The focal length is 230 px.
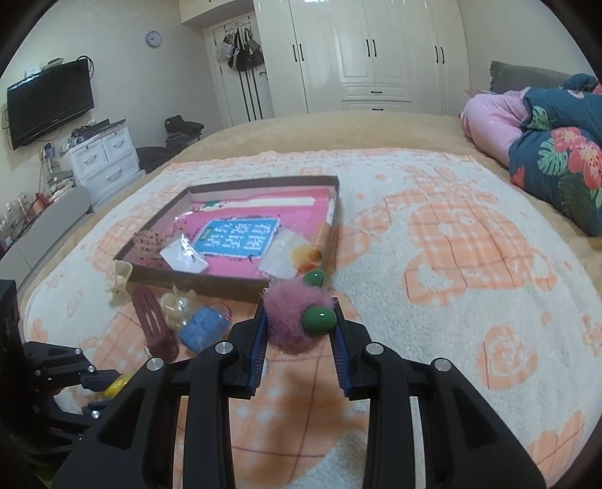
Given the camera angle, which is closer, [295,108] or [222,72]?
[295,108]

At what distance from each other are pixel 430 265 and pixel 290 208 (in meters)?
0.221

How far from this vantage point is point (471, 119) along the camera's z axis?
1.791 feet

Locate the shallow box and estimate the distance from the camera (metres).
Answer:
(226, 290), 0.221 metres

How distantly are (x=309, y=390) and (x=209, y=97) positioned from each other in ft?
11.589

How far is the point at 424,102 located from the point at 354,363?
2.827m

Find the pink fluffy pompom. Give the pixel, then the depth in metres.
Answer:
(292,320), 0.097 metres

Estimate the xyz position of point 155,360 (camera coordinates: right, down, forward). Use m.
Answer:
(-0.052, 0.041, 0.064)

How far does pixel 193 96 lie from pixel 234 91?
67.5 centimetres

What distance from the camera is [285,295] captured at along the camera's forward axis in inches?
4.11

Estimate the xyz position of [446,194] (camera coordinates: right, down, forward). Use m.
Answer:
(0.251, -0.091, 0.329)

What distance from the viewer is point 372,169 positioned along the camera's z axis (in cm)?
43.2

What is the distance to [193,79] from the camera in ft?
7.148

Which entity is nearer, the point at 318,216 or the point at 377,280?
the point at 377,280

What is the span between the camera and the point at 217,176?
54.0 centimetres

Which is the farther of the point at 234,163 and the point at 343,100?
the point at 343,100

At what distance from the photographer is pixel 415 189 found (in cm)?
35.0

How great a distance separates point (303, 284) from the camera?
0.109 metres

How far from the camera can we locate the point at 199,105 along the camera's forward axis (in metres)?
2.421
